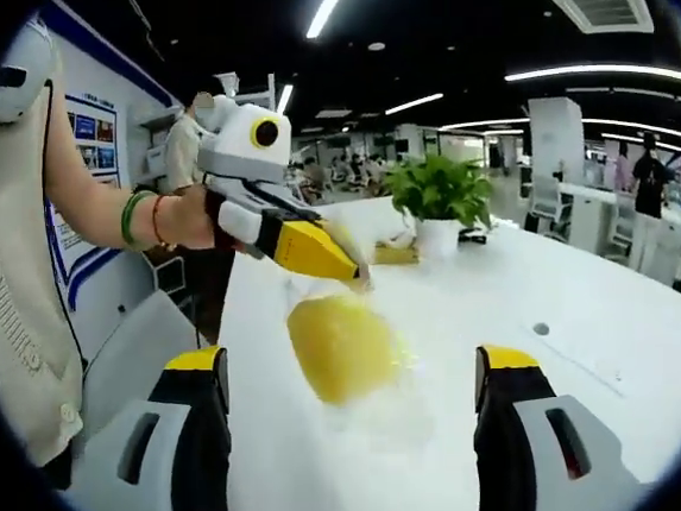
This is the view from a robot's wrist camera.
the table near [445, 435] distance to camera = 240 millimetres
